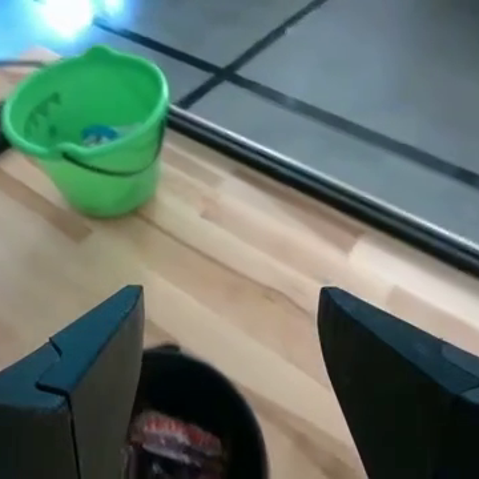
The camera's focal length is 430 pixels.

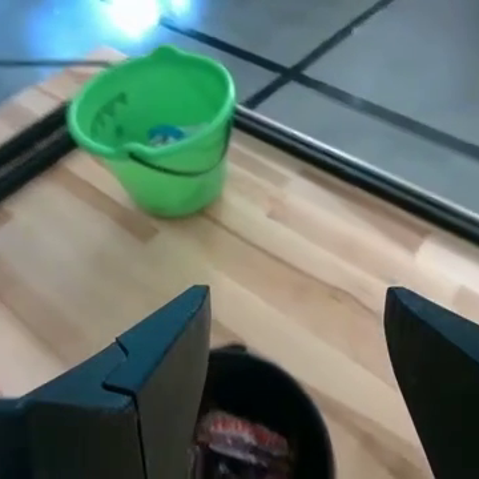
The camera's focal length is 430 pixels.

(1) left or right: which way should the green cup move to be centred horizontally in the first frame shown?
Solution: right
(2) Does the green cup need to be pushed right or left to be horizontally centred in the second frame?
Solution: right
